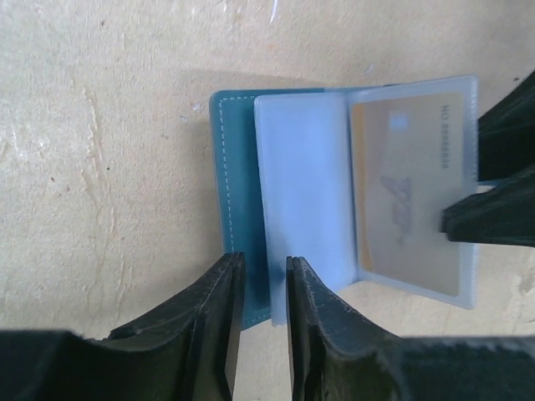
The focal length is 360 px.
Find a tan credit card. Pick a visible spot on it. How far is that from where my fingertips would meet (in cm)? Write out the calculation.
Where the fingertips would meet: pixel (265, 261), depth ≈ 14.8 cm
Tan credit card: pixel (407, 129), depth ≈ 15.2 cm
Forward = object depth - fingertip depth = 15.2 - 14.8 = 0.4 cm
Right of the fingertips ≈ 6.0 cm
Down from the fingertips ≈ -5.5 cm
Straight-line distance = √(forward² + right² + down²) = √(0.4² + 6.0² + (-5.5)²) = 8.1 cm
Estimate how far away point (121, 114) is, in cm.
15.0
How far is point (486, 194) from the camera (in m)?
0.13
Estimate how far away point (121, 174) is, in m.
0.15
